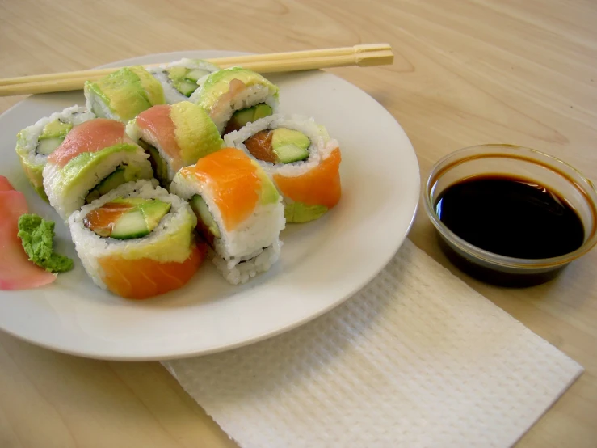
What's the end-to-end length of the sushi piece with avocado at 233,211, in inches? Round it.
2 in
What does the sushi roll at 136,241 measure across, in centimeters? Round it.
5 cm
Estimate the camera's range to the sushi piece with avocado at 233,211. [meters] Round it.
0.27 m
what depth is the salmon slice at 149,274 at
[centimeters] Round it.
27 cm
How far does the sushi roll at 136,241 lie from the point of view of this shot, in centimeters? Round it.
27 cm
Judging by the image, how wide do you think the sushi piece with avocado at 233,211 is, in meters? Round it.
0.03 m
